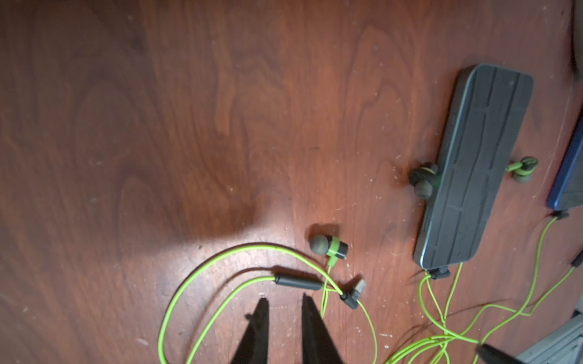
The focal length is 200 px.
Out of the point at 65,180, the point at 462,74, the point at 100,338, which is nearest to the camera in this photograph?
the point at 65,180

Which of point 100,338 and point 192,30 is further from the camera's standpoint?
point 100,338

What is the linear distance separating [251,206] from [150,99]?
67 millimetres

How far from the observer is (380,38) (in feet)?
0.38

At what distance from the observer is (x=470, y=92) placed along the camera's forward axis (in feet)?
0.45

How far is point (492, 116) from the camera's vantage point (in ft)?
0.50

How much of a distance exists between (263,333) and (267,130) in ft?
0.28

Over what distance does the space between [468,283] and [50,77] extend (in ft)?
1.13

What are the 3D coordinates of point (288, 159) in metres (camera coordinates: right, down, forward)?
(0.001, -0.015, 0.117)

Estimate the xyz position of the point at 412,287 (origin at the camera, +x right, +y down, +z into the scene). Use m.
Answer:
(0.116, 0.086, 0.188)

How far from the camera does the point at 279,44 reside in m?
0.10

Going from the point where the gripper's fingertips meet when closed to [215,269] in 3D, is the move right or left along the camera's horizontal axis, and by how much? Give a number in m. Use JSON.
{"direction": "left", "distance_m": 0.042}

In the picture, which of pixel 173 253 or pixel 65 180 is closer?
pixel 65 180

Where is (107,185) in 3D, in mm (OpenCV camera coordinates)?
(-82, -1, 93)

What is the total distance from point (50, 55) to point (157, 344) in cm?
14.2

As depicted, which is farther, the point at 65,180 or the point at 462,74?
the point at 462,74

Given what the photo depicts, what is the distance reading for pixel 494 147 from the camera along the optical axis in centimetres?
16.1

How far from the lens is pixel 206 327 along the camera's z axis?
12.5 centimetres

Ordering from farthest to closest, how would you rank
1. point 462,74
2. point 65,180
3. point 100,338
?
1. point 462,74
2. point 100,338
3. point 65,180

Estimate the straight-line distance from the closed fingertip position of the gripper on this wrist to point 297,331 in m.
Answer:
0.08

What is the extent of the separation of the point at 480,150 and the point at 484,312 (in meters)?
0.21

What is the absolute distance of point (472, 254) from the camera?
7.42 inches

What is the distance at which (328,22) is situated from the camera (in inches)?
4.15

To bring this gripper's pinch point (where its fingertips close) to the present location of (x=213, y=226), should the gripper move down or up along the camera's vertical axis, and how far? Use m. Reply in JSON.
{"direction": "up", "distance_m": 0.030}

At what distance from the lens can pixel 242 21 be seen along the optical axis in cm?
9.3

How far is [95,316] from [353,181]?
0.16 meters

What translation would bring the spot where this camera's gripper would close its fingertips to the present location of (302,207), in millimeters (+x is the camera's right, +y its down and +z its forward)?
(9, -38, 33)
